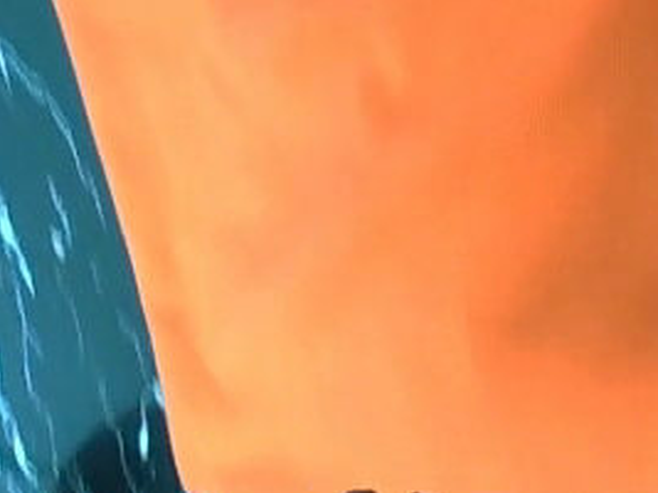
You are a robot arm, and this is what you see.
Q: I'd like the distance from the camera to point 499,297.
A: 18.5 centimeters or so.
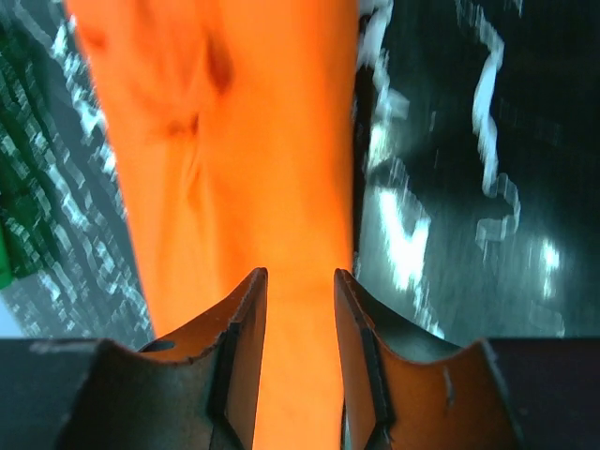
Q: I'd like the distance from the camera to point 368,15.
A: 14.4 centimeters or so.
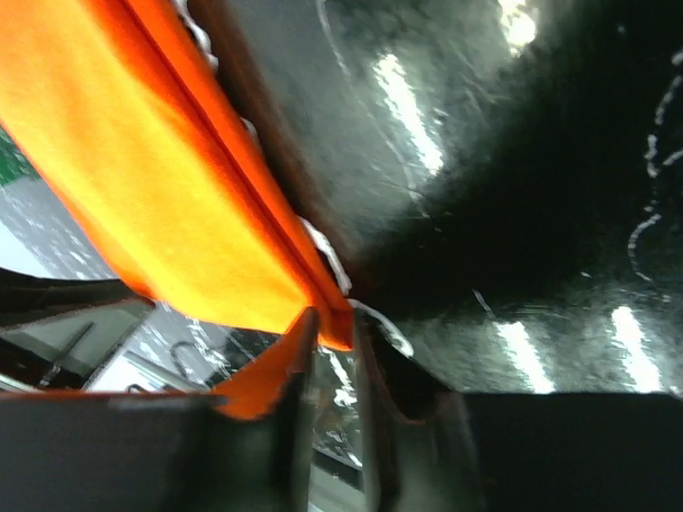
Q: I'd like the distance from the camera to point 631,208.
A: 7.2 centimeters or so.
